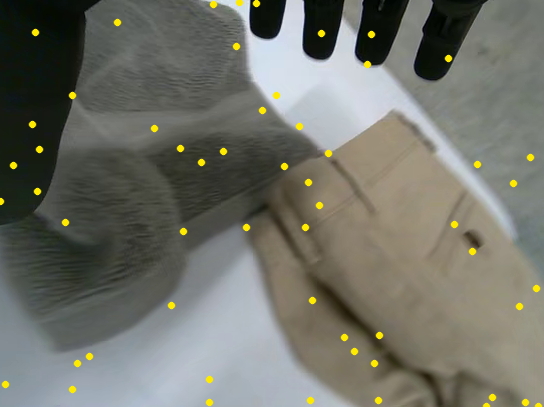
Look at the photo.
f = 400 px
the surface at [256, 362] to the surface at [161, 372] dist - 5.9 cm.
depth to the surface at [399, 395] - 25.9 cm.
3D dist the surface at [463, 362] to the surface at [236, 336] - 14.1 cm.
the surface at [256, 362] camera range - 23.9 cm.
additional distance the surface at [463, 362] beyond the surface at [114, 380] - 5.7 cm.
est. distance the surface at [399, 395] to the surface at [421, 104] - 45.6 cm.
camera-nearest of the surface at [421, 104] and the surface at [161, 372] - The surface at [161, 372].
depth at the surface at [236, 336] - 23.7 cm.
